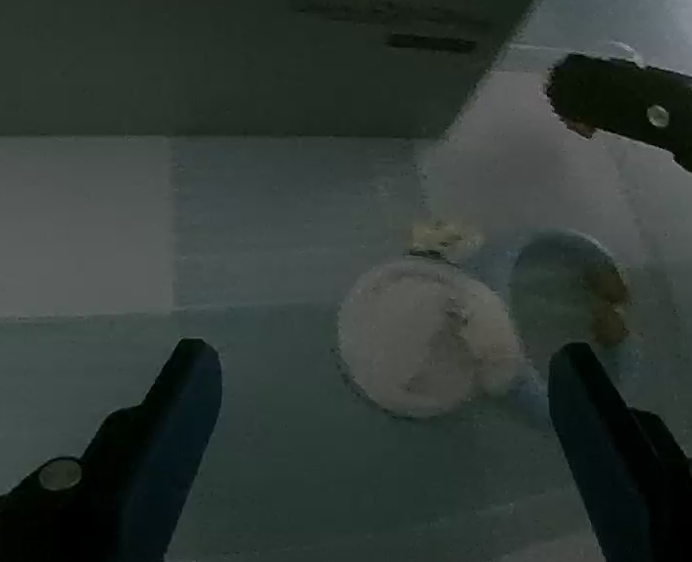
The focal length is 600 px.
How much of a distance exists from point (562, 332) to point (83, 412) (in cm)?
12.7

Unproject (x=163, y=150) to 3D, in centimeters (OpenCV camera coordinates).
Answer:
(-5.0, -3.4, 15.6)

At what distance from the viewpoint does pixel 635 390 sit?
0.531ft

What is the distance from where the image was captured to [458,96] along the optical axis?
156mm

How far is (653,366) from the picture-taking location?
0.545ft

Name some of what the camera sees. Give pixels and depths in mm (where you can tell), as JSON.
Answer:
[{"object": "grey open box", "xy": [148, 55], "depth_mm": 125}, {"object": "white bangle", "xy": [417, 344]}, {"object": "pale blue bangle", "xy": [565, 286]}]

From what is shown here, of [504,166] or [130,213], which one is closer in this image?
[130,213]

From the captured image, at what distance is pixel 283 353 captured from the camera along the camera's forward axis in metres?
0.146

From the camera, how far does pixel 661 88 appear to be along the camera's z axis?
122 mm

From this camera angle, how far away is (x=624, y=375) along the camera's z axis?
0.161 metres

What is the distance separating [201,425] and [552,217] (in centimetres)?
12.2

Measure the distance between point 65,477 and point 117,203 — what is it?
0.089m

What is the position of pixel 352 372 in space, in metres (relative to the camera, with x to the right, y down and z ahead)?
(0.001, 0.022, 0.145)

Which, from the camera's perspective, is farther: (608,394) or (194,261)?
(194,261)

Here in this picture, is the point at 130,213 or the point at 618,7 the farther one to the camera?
the point at 618,7

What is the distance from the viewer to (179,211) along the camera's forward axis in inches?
5.96

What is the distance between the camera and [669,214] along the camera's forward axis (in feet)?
0.615

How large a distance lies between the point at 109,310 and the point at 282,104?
0.223 feet
